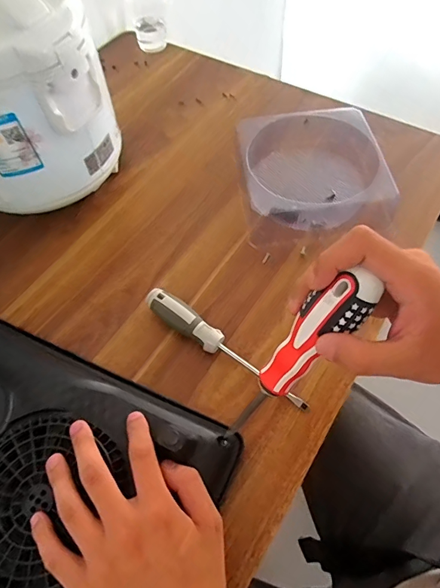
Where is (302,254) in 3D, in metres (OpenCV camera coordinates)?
(0.092, -0.045, 0.463)

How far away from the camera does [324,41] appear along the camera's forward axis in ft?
4.499

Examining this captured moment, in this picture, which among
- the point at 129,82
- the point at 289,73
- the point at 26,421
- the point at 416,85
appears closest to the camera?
the point at 26,421

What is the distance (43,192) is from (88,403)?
24.8 cm

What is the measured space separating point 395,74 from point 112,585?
1.552 meters

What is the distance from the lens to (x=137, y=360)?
1.348 feet

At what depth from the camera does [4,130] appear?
39.1 cm

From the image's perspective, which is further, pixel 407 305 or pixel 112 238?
pixel 112 238

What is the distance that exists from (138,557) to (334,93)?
1625mm

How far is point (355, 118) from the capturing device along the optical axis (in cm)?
52.2

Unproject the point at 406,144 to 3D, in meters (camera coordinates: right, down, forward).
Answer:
(0.259, -0.208, 0.572)

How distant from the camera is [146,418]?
1.095ft

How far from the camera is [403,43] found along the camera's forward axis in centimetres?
126.1

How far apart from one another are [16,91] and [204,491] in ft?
1.219

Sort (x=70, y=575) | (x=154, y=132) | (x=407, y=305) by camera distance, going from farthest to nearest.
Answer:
(x=154, y=132) > (x=70, y=575) > (x=407, y=305)

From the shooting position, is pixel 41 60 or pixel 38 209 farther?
pixel 38 209

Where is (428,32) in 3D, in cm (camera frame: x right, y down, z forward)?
(60.8, -76.1, 119.9)

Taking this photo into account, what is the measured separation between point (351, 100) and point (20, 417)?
156.5cm

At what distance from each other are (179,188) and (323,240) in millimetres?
198

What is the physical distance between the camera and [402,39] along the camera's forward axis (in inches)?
49.36

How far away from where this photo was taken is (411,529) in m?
0.450

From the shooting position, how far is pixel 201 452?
32.3 cm

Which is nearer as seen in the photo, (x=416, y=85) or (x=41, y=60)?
(x=41, y=60)
